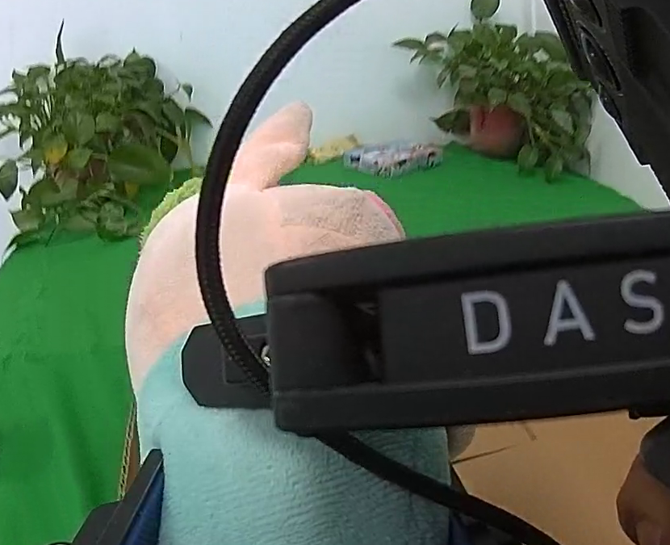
- Quick one: depth of the pink plush pig seen at [293, 544] (centimeters)? Use a full sentence.
- The camera depth at the pink plush pig seen at [293, 544] is 7.9 cm.
- Quick one: depth of the surface at [418, 150] (centimeters)? Use a full sentence.
- The camera depth at the surface at [418, 150] is 106.2 cm.
- Quick one: depth of the surface at [182, 433] (centimeters)? Use a full sentence.
- The camera depth at the surface at [182, 433] is 9.4 cm.
- Quick one: depth of the surface at [209, 479] (centimeters)? Use a full sentence.
- The camera depth at the surface at [209, 479] is 8.6 cm.
- Quick one: depth of the surface at [377, 169] (centimeters)? Use a full sentence.
- The camera depth at the surface at [377, 169] is 102.5 cm.
